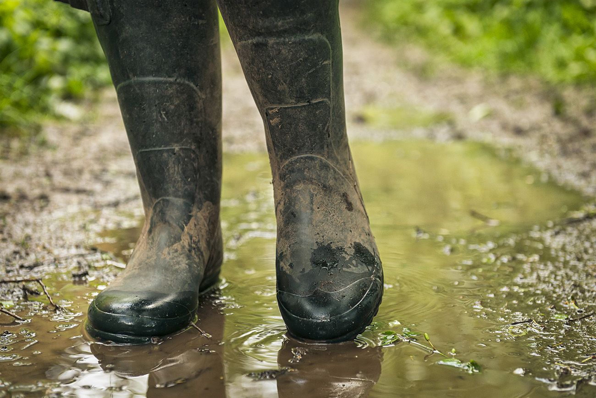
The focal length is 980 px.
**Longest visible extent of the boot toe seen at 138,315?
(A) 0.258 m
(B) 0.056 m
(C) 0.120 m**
C

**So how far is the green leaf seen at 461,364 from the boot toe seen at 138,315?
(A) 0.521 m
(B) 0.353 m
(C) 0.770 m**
B

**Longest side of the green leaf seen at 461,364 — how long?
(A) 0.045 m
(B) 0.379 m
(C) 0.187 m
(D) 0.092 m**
A

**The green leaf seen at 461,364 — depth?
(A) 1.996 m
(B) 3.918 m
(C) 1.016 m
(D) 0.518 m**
C

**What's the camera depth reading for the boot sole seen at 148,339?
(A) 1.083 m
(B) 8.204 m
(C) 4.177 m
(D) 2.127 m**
A

